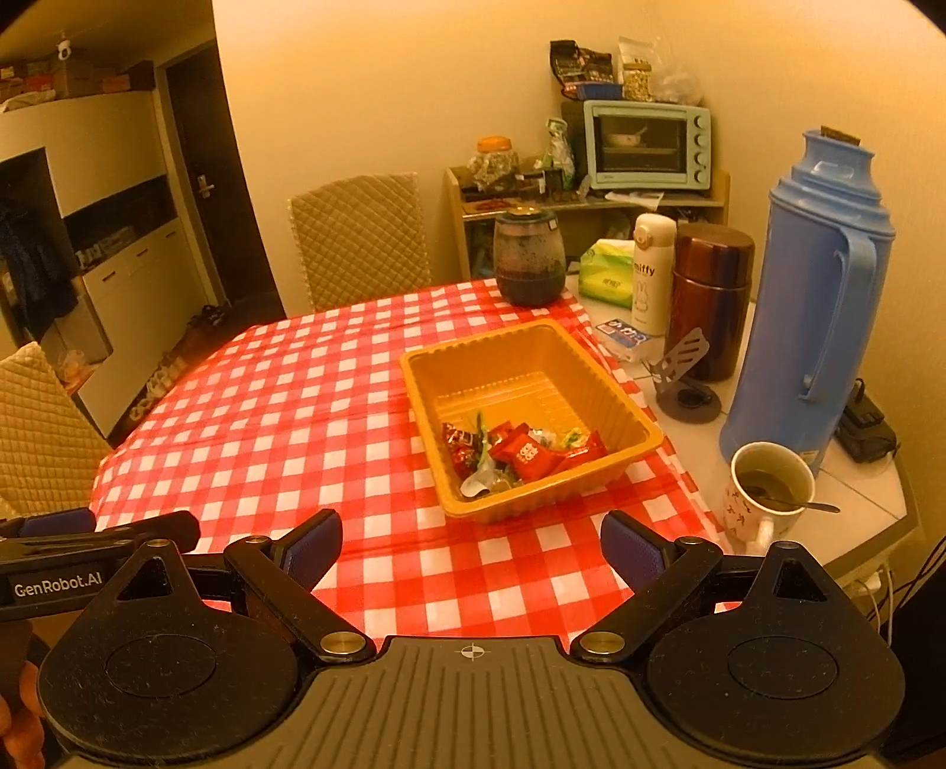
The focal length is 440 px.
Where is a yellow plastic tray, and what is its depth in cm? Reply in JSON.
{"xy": [527, 372], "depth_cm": 59.9}
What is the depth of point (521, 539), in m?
0.399
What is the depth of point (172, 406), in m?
0.673
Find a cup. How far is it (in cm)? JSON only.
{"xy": [770, 465], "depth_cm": 35.7}
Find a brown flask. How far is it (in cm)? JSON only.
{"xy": [710, 289], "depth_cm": 47.3}
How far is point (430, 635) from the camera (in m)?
0.333
